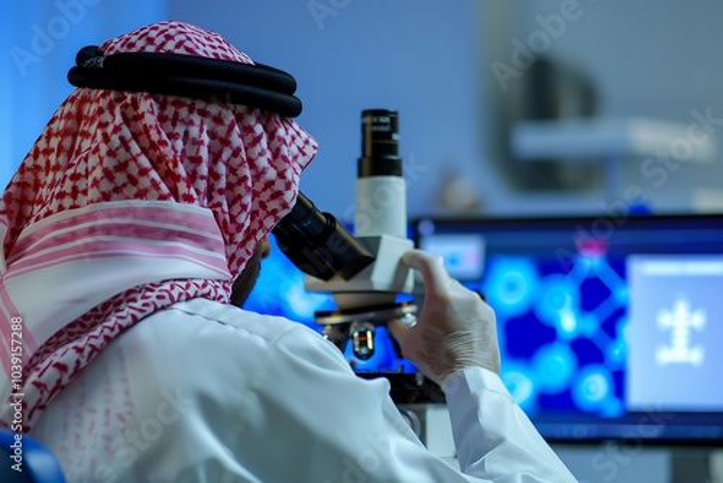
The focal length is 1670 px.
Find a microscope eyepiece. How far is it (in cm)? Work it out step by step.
Pixel: (320, 243)
Edges: (282, 219), (360, 269)
Size in pixels = √((360 - 282)² + (269 - 219)²) = 93 px
True size ≈ 9.0 cm
Distance from the camera = focal length × true size / size in pixels = 1670 × 9.0 / 93 = 161.6 cm
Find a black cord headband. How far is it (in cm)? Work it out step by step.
Pixel: (187, 78)
Edges: (74, 67), (294, 90)
Size in pixels = √((294 - 74)² + (90 - 67)²) = 221 px
True size ≈ 18.3 cm
Distance from the camera = focal length × true size / size in pixels = 1670 × 18.3 / 221 = 138.3 cm
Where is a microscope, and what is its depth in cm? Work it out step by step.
Pixel: (369, 275)
Edges: (363, 113), (438, 454)
Size in pixels = √((438 - 363)² + (454 - 113)²) = 349 px
True size ≈ 35.0 cm
Distance from the camera = focal length × true size / size in pixels = 1670 × 35.0 / 349 = 167.5 cm
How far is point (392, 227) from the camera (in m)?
1.701
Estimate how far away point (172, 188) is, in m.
1.365
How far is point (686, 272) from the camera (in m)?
2.048
